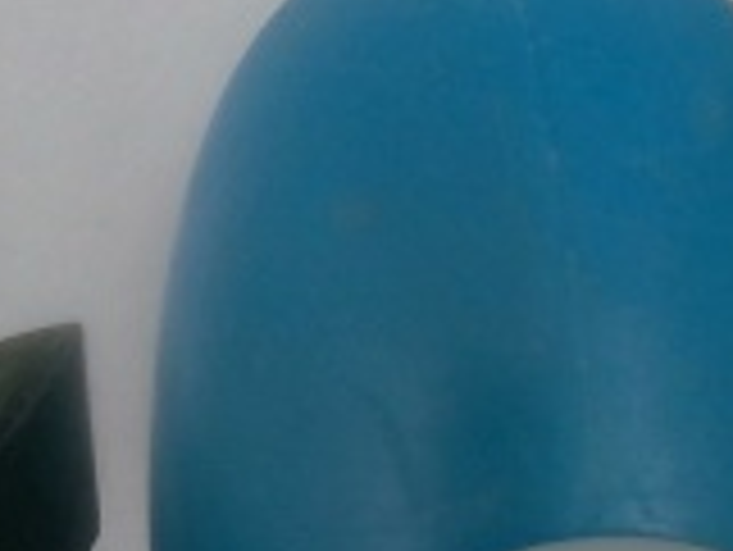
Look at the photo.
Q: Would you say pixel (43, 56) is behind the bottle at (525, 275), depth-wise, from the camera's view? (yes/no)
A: yes
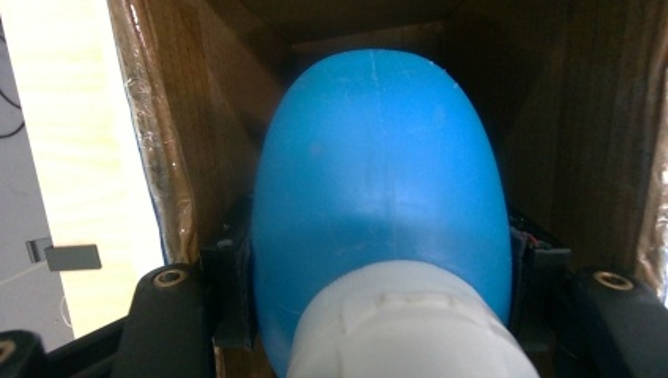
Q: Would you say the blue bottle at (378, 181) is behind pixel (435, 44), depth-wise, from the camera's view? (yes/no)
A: no
